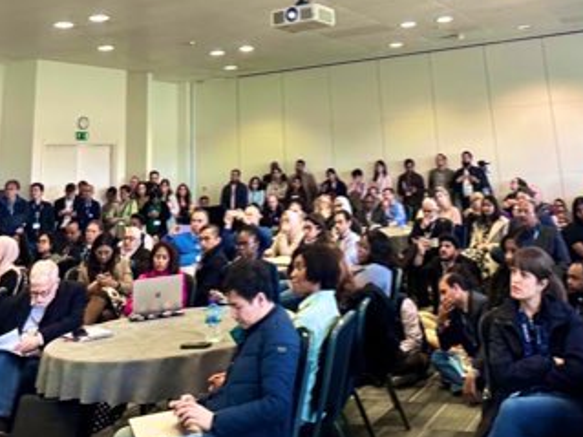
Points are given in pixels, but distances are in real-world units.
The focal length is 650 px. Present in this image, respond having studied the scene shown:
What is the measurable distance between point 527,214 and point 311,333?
11.2 ft

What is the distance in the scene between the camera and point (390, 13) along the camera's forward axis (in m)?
8.89

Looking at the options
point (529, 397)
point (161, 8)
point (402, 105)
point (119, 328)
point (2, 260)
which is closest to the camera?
point (529, 397)

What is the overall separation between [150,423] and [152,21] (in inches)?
274

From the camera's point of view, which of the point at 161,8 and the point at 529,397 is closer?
the point at 529,397

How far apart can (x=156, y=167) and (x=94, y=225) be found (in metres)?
3.85

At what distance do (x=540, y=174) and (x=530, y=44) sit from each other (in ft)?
7.83

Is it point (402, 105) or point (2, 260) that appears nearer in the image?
point (2, 260)

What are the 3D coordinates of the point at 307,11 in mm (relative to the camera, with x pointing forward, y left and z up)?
(6725, -226, 2228)

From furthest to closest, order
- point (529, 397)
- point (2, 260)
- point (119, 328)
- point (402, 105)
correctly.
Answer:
point (402, 105)
point (2, 260)
point (119, 328)
point (529, 397)

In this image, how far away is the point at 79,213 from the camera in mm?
10441

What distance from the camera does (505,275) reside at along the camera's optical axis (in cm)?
473

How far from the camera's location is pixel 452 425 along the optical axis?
14.7 ft

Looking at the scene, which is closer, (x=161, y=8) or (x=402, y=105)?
(x=161, y=8)

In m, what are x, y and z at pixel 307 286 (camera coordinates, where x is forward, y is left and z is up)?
(3.86, -0.14, -0.36)

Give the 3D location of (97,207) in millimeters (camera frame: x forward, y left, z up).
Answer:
(11346, 3084, 289)

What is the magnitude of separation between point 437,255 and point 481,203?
110cm

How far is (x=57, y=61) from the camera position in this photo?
1121 cm

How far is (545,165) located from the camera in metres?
11.2

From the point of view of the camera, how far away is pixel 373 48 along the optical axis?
1159 cm

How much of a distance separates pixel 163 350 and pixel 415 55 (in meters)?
9.94

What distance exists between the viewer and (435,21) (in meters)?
9.50

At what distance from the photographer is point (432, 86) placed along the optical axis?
12103 mm
